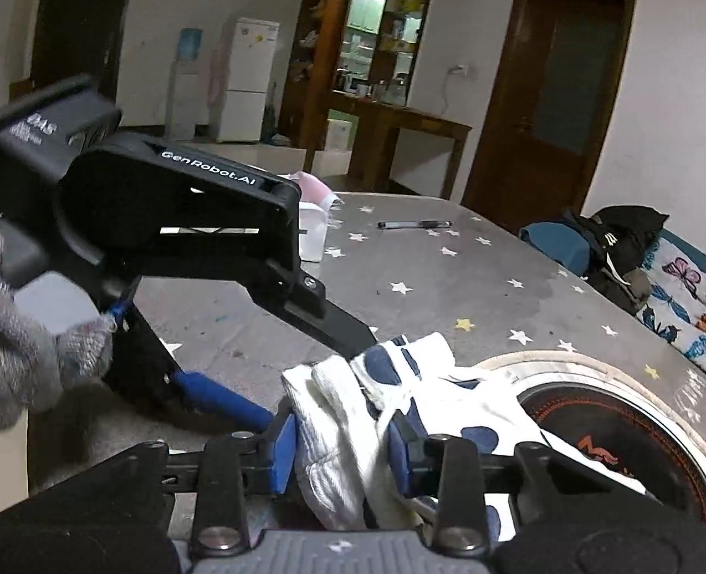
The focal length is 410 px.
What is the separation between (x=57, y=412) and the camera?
189mm

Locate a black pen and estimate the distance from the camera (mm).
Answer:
(414, 224), 600 mm

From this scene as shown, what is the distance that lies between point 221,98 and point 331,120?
124.0 centimetres

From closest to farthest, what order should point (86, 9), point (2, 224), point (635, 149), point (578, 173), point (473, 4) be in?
point (2, 224), point (635, 149), point (578, 173), point (473, 4), point (86, 9)

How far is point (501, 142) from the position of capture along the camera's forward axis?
2.485 m

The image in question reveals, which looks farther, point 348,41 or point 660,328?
point 348,41

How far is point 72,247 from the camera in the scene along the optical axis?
0.127 meters

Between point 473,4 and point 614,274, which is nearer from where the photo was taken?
point 614,274

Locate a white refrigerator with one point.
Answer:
[249, 80]

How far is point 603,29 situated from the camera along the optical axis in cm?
178.0

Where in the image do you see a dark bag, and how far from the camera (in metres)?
(617, 250), 1.402 metres

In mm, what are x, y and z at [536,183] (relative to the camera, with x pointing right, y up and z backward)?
(1138, 654, -2337)

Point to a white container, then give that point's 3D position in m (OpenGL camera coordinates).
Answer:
[311,234], at (-0.041, 0.053, -0.415)

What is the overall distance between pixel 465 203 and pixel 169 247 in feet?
9.115

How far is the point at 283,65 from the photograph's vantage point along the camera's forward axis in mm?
4427

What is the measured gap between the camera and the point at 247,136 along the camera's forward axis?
4.316 meters

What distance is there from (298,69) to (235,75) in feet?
2.825

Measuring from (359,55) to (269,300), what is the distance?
487.4 centimetres

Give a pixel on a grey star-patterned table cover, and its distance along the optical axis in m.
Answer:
(452, 277), 0.472 m

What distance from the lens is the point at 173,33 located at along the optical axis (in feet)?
11.882

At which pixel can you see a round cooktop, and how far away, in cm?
[628, 450], 26.6 cm

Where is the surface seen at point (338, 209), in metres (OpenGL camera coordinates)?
(-0.020, 0.114, -0.599)

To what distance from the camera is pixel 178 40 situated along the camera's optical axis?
368.4 cm
